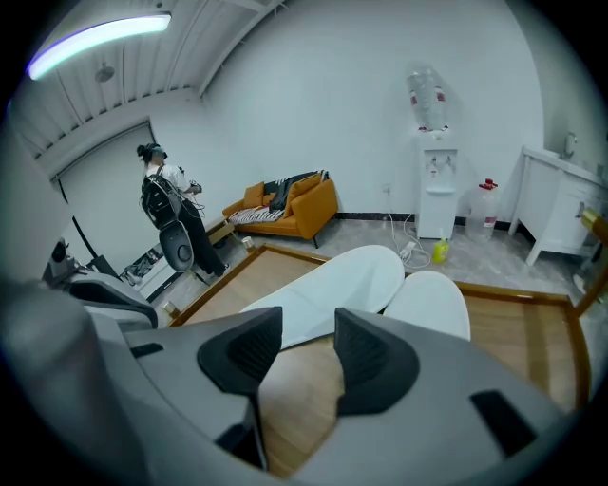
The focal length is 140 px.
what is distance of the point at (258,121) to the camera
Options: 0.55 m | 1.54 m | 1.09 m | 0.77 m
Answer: 1.54 m
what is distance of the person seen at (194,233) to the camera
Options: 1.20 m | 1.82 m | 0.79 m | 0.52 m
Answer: 1.20 m
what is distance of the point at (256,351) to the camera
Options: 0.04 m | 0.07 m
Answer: 0.07 m
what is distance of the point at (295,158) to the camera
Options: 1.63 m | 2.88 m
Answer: 1.63 m
